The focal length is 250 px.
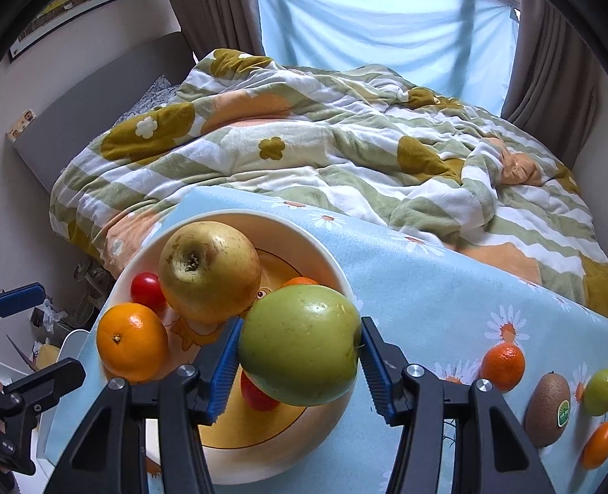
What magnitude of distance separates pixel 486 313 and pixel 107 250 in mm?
780

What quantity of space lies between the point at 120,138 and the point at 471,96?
1543 millimetres

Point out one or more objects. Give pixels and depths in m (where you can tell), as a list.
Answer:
- kiwi (547,408)
- green apple (299,346): 0.087 m
- yellow apple (209,271): 0.134 m
- small green fruit (600,392)
- cream bowl (330,424): 0.106 m
- small orange fruit (599,444)

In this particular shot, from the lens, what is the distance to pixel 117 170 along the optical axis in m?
0.576

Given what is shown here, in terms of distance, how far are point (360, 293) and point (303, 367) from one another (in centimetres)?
11.0

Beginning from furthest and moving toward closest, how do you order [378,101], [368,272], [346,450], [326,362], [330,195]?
1. [378,101]
2. [330,195]
3. [368,272]
4. [346,450]
5. [326,362]

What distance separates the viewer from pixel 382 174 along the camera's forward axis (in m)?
0.530

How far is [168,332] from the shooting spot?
17.0 centimetres

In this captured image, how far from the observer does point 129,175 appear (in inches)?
22.44

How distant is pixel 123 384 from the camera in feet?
0.193

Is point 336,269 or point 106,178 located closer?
point 336,269

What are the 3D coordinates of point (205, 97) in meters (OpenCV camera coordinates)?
(-0.297, -0.464, 0.613)

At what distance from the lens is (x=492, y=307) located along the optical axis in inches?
6.38

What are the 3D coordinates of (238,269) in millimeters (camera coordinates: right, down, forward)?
(-39, 13, 145)

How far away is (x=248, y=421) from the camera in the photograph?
5.12 inches

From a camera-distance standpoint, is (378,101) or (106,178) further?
(378,101)

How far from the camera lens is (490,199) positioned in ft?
1.315

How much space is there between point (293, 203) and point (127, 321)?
0.203 metres
